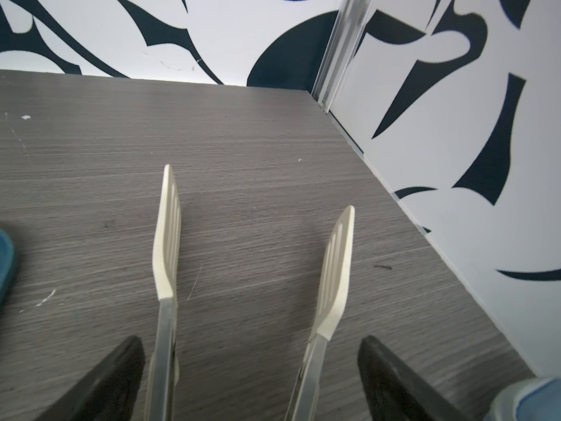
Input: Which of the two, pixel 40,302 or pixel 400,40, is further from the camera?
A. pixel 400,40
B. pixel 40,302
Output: A
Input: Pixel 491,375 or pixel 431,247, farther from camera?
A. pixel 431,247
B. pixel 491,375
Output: A
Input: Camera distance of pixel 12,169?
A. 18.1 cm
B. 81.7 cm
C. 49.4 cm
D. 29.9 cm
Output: A
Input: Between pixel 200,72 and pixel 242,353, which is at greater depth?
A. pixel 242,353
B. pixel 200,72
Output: B
